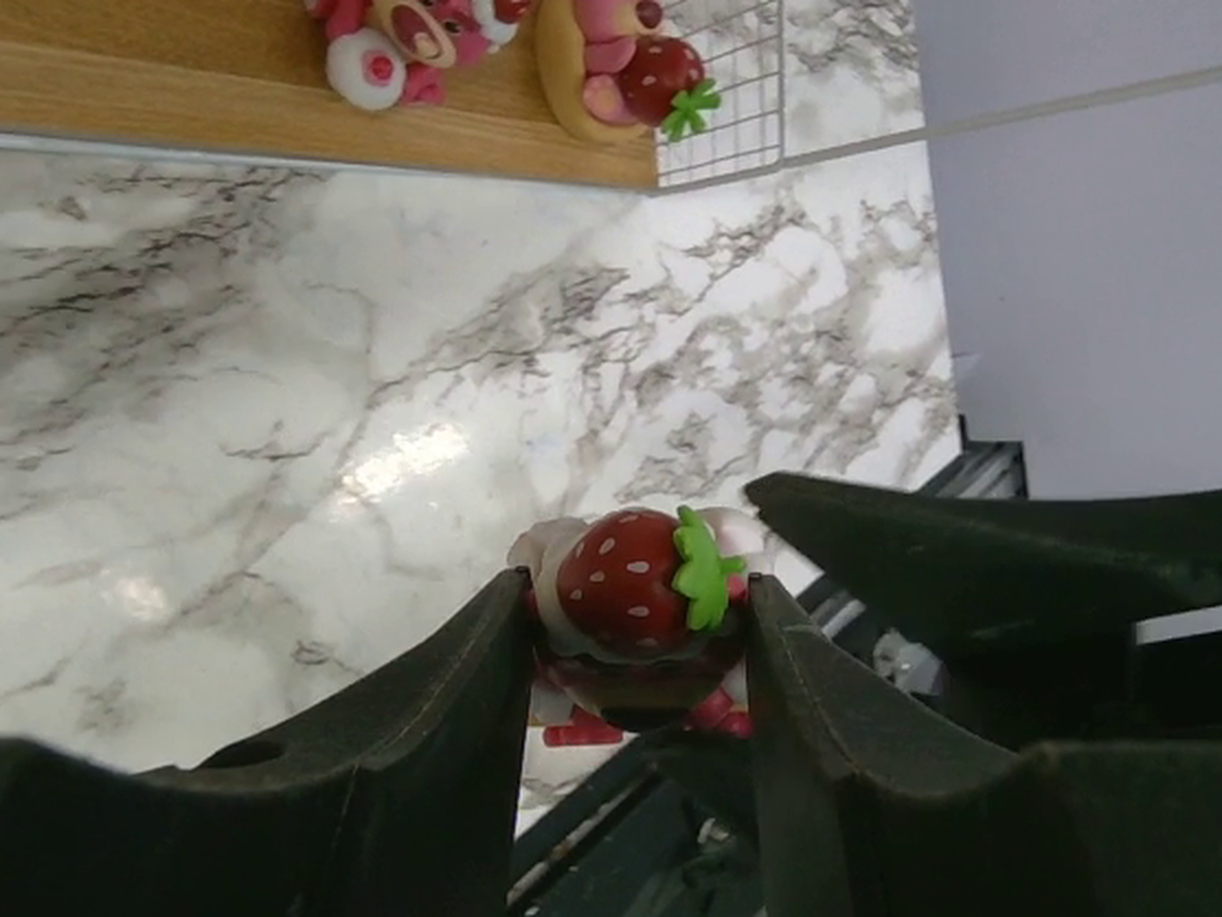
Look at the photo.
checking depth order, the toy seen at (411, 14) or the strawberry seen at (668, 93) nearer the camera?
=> The toy
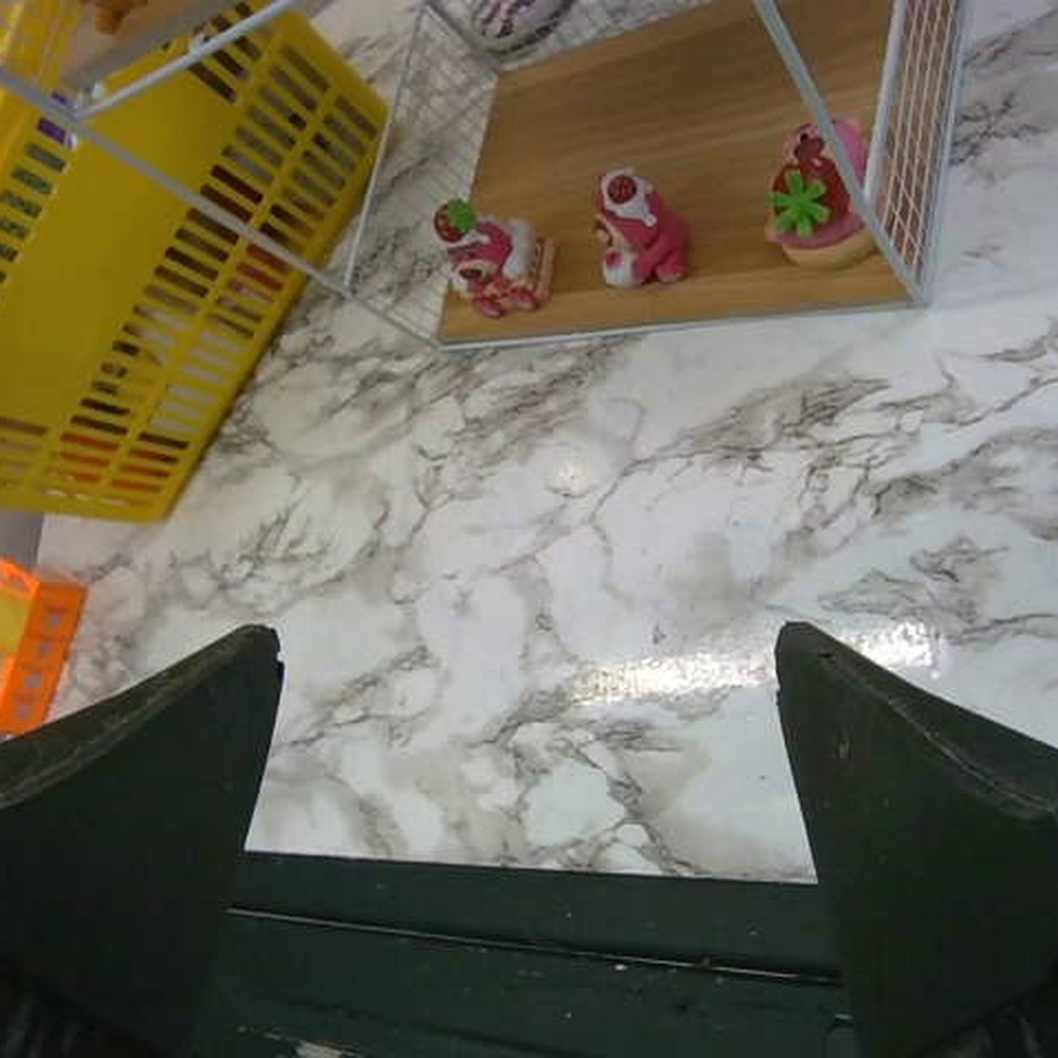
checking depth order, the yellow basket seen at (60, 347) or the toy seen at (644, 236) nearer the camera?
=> The toy
